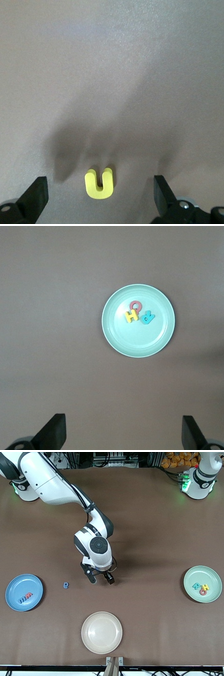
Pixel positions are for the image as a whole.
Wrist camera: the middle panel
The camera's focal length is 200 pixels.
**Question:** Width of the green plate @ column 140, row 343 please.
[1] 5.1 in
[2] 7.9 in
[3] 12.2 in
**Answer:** [2] 7.9 in

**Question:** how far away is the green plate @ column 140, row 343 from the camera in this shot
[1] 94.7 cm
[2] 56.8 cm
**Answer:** [2] 56.8 cm

